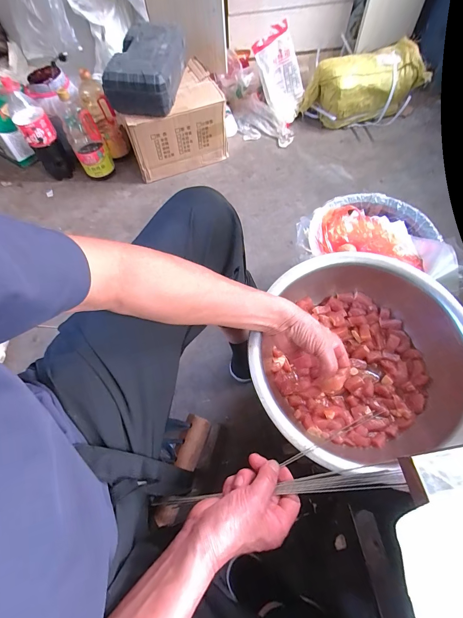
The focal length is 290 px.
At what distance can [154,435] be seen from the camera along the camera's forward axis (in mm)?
369

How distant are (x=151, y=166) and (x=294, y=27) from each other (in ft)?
2.486

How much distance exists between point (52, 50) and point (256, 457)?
145.5 centimetres

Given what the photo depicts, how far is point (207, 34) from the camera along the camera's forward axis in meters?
1.072

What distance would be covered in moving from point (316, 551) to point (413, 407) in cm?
41.6

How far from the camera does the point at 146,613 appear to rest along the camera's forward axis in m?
0.248

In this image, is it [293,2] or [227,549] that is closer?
[227,549]

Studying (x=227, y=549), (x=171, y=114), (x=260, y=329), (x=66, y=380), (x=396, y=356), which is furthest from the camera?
(x=171, y=114)

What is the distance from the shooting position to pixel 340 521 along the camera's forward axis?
0.610 m

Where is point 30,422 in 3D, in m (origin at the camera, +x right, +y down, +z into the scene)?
(-0.143, 0.080, 0.208)

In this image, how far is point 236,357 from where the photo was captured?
74.5 cm

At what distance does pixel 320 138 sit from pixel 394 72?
0.317m

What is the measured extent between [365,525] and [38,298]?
0.601 meters

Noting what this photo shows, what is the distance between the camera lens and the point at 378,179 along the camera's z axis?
1.040 metres

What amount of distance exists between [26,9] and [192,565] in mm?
1548

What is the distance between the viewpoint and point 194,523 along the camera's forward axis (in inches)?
11.76

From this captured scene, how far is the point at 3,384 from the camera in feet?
0.615

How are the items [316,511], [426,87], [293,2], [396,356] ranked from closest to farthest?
[396,356], [316,511], [293,2], [426,87]

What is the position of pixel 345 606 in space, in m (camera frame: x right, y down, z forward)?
(0.221, 0.576, 0.568)

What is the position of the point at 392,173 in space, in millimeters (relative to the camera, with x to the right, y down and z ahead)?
(572, -482, 1039)

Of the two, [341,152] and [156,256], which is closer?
[156,256]

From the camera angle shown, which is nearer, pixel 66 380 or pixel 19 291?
pixel 19 291

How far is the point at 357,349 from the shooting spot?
0.495m
